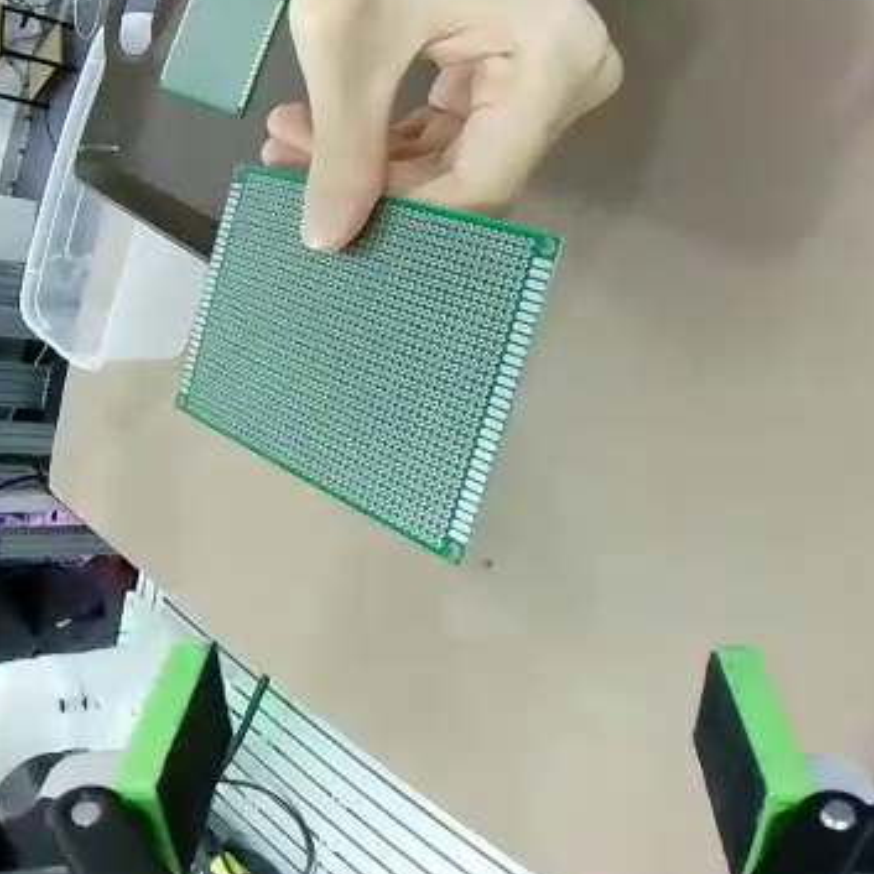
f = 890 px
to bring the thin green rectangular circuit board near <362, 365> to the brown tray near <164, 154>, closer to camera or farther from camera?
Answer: farther
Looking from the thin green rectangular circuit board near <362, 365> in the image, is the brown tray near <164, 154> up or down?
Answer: up
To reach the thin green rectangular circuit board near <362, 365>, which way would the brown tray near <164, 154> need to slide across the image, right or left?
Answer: right
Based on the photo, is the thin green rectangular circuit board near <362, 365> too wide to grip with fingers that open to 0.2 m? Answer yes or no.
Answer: no
